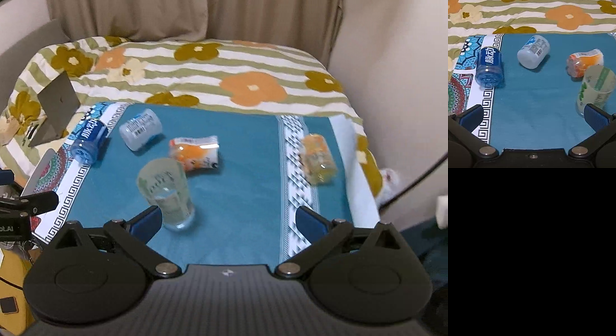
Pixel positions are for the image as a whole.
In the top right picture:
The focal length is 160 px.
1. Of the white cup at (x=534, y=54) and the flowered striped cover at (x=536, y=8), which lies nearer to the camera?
white cup
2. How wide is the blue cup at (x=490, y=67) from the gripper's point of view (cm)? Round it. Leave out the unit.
6
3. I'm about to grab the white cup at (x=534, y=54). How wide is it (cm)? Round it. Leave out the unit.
6
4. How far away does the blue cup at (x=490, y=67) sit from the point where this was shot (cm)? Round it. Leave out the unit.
34
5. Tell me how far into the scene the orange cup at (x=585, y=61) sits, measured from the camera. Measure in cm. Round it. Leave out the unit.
35
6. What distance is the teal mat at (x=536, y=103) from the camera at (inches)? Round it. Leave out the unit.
14
